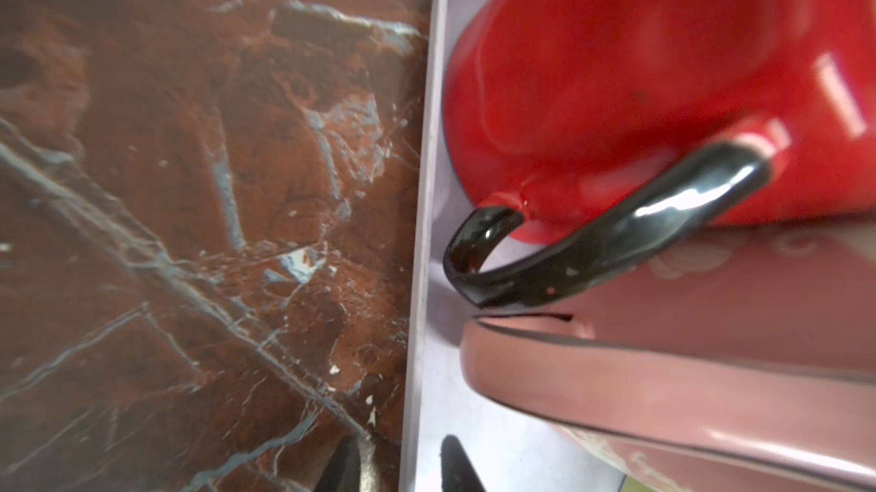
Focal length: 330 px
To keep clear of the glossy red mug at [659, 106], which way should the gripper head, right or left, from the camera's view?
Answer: left
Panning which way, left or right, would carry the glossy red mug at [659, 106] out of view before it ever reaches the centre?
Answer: left
